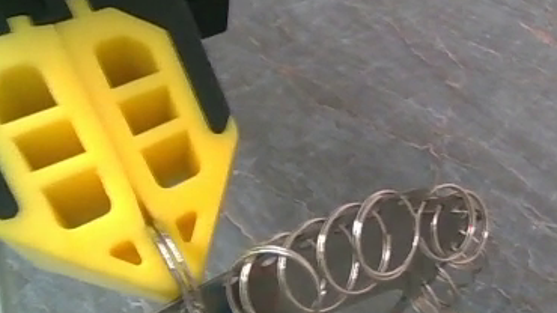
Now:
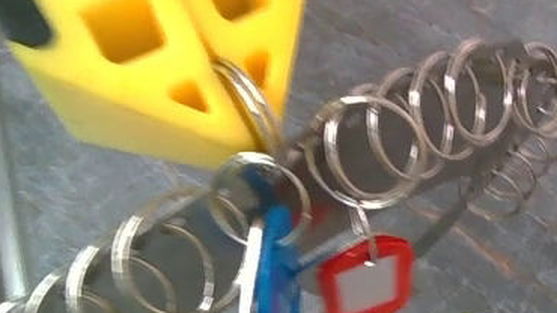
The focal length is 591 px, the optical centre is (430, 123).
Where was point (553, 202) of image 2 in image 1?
[517, 275]
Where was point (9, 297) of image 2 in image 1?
out of view
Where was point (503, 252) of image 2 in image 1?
out of view
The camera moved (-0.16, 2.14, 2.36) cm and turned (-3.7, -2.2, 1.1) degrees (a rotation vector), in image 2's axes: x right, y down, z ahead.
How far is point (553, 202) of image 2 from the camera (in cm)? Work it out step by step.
Same point in image 1: (517, 275)
Lens distortion: small
With the camera's turn undone = (517, 275) rotated by (3.7, 2.2, -1.1) degrees = (541, 234)
Disparity in y = 234 − 202 = 32 px
Pixels from centre = 234 − 123 = 111 px
Depth = (focal length × move down − pixels from centre × move ahead) ÷ disparity = (591 × 2.14 − 111 × 2.36) ÷ 32 = (1264.74 − 261.96) ÷ 32 = 1002.78 ÷ 32 = 31.3 cm
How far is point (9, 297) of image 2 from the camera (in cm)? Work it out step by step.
Same point in image 1: out of view, so can't triangulate
Depth ≈ 26.2 cm
